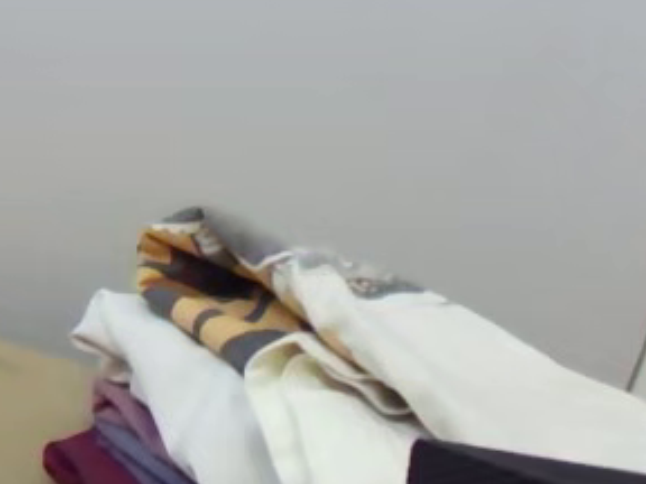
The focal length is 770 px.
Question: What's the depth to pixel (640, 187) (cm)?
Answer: 71.6 centimeters

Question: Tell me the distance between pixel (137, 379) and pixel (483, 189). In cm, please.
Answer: 43.0 centimeters

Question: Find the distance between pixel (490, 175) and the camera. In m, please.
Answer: 0.667 meters

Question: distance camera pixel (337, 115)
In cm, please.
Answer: 61.8 centimeters

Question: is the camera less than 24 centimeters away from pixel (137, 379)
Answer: nope

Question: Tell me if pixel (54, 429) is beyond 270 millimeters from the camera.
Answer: yep

